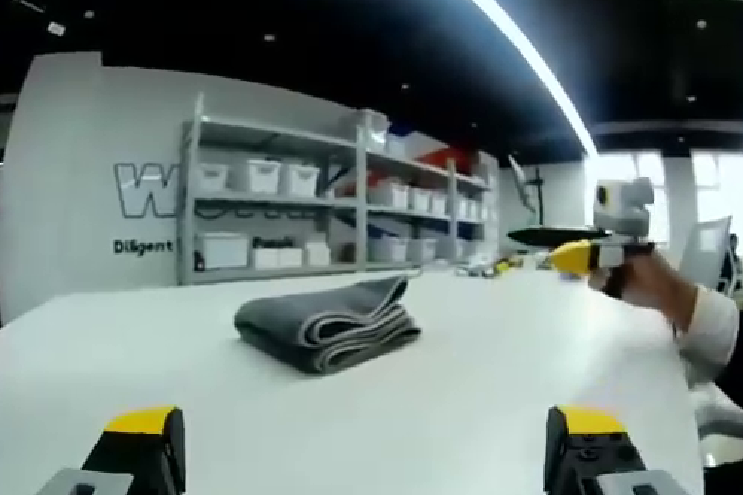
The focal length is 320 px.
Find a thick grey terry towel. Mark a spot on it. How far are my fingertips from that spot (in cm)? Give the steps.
Where the fingertips would meet: pixel (353, 393), depth ≈ 12.4 cm
Thick grey terry towel: pixel (326, 331), depth ≈ 30.3 cm
Ahead = object depth - fingertip depth = 30.3 - 12.4 = 17.9 cm
Right of the fingertips ≈ -2.9 cm
Down from the fingertips ≈ 0.7 cm
Distance = √(ahead² + right² + down²) = √(17.9² + (-2.9)² + 0.7²) = 18.1 cm
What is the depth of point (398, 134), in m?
4.124
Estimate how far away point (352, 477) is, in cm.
14.3
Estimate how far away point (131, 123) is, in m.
1.974
